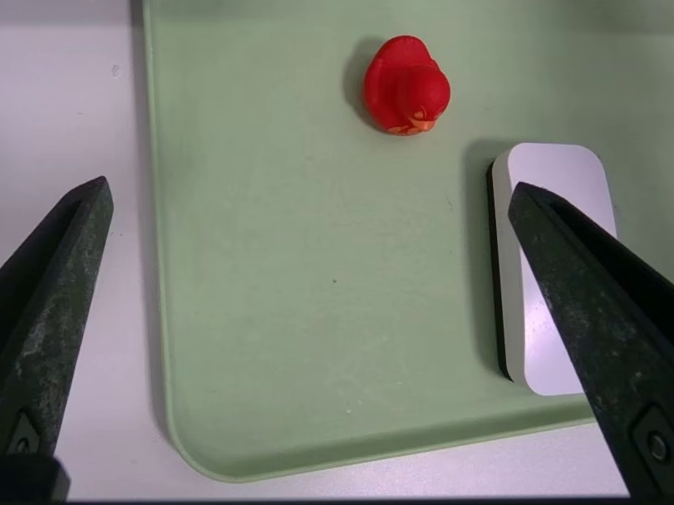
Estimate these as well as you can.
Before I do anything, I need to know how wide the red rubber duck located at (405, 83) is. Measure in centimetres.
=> 4.0 cm
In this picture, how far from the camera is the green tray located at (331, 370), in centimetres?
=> 26.8 cm
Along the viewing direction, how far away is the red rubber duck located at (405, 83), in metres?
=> 0.261 m
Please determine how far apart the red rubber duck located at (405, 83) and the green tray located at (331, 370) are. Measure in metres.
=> 0.146 m
